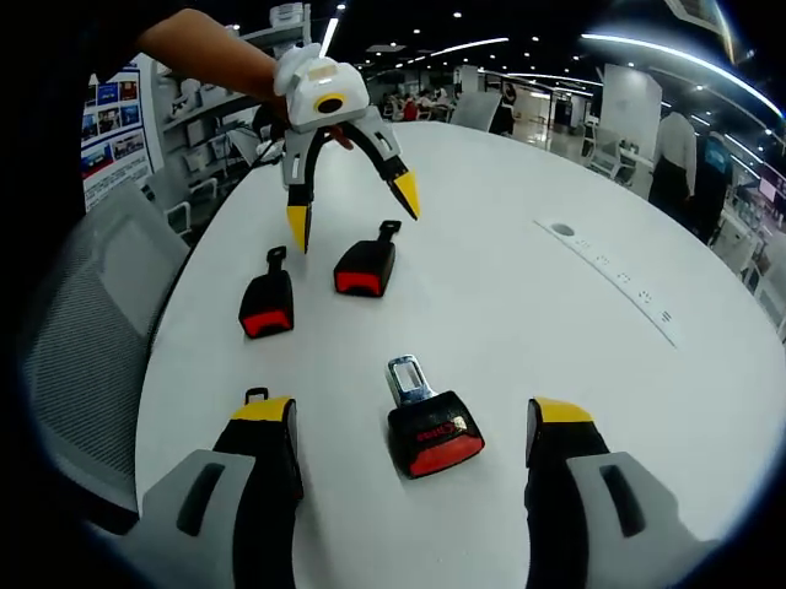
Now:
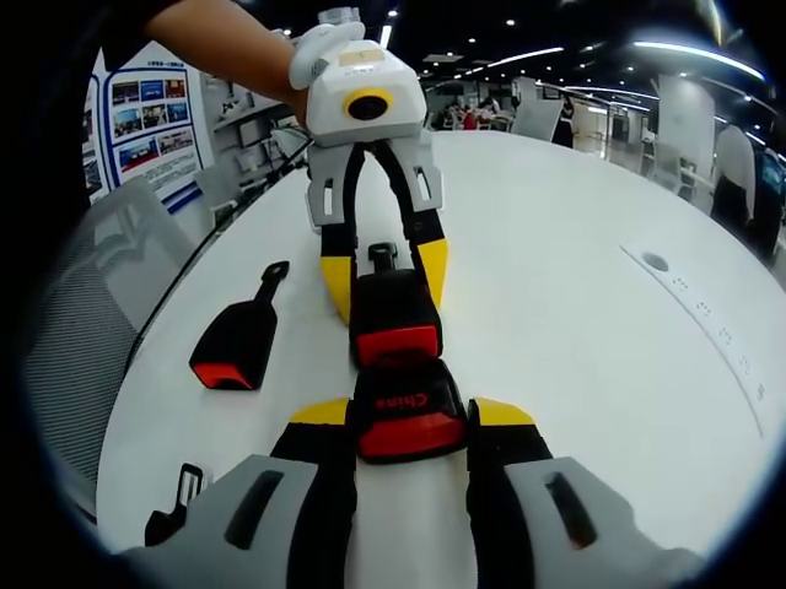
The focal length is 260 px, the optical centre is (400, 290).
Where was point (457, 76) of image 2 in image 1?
[399, 65]
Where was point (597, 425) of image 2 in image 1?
[514, 321]
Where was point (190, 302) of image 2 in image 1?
[199, 288]
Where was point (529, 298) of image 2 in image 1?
[462, 255]
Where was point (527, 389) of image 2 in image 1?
[465, 303]
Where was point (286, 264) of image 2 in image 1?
[284, 248]
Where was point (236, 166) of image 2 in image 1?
[184, 167]
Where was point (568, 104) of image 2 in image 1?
[510, 91]
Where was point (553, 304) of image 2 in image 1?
[478, 258]
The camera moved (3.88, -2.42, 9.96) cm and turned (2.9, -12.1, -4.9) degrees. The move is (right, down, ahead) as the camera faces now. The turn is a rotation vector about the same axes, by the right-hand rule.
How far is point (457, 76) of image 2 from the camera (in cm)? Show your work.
Match in image 1: (399, 65)
Lens distortion: too large to triangulate
Depth ≈ 438.9 cm
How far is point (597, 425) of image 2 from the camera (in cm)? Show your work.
Match in image 1: (514, 321)
Lens distortion: too large to triangulate
Depth ≈ 9.8 cm
